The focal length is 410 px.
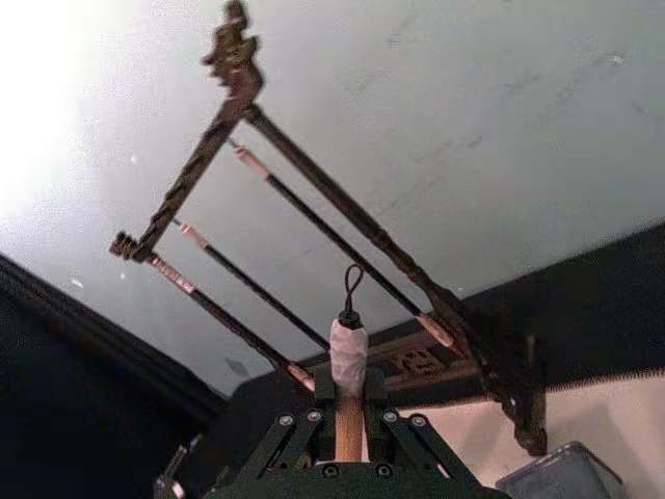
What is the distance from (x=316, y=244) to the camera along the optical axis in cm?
56.4

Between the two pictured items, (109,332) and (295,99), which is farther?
(109,332)

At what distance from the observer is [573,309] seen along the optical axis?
1.247 ft

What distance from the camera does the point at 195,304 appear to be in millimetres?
810

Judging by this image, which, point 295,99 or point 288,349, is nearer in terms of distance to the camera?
point 295,99

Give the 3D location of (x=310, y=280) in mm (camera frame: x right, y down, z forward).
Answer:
(-30, 46, 625)

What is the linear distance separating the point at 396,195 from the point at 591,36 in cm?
22.3

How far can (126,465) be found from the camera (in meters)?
0.95

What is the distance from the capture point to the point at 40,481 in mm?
854

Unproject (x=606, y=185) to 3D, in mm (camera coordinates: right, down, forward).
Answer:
(251, -59, 369)

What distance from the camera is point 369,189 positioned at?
46.9 cm

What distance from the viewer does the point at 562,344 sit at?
364 millimetres

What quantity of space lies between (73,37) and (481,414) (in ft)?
1.96

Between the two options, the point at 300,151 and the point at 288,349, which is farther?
the point at 288,349

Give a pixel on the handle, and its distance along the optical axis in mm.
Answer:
(349, 428), 150 mm

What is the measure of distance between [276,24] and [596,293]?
1.258 ft

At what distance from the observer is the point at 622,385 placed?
0.30 meters

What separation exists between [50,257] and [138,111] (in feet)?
1.90
